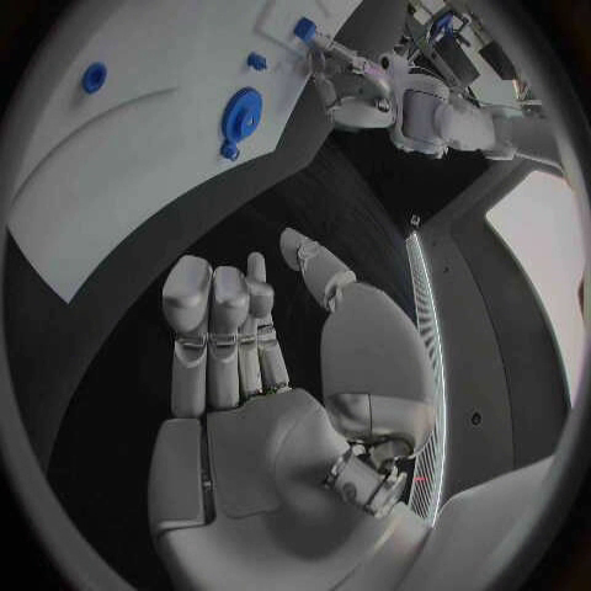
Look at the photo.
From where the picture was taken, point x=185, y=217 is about 20.2 cm away.
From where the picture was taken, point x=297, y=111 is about 25.2 cm away.
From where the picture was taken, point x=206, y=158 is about 15.6 cm away.
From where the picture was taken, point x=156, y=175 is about 10.9 cm away.
